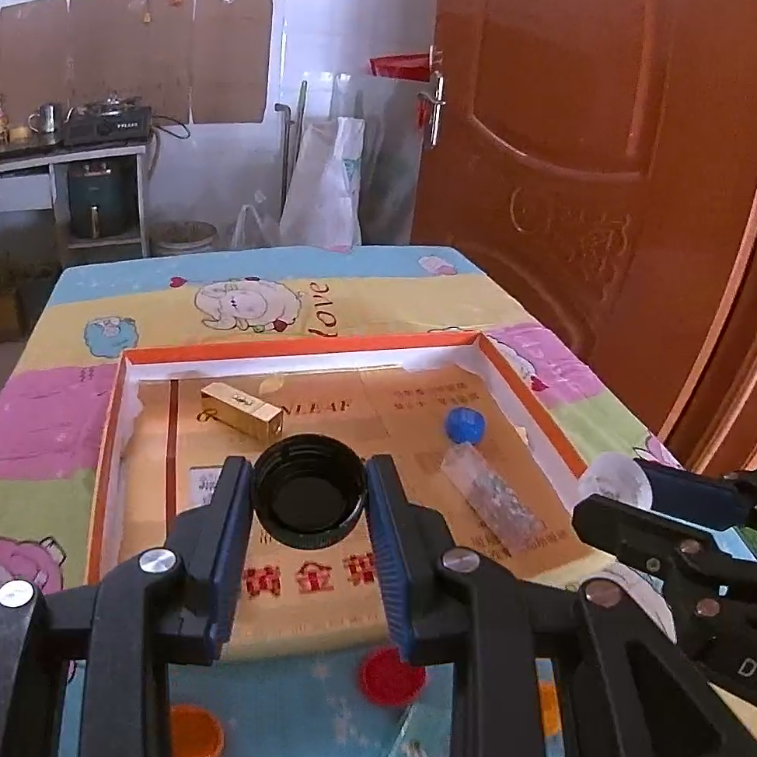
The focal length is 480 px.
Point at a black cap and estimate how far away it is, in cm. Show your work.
Position in the image: (309, 493)
Edge pixels: (308, 434), (308, 549)
Apparent size = 549 - 434 = 115 px
Actual size ≈ 3.0 cm
Distance = focal length · actual size / apparent size = 480 · 3.0 / 115 = 12.5 cm
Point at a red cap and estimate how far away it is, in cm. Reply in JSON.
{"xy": [391, 678], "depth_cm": 18.0}
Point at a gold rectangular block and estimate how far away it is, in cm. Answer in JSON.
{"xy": [239, 410], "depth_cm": 31.5}
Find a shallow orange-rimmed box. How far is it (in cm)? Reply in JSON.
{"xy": [105, 449], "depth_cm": 25.9}
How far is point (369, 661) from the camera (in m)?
0.186
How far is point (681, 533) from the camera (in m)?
0.104
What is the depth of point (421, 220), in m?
1.167
